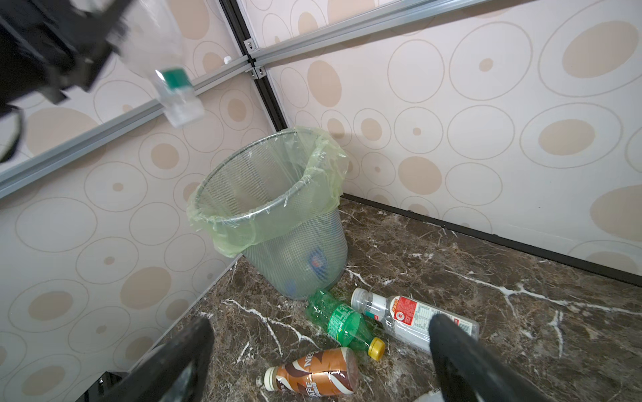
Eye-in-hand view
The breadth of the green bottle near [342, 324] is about 59mm.
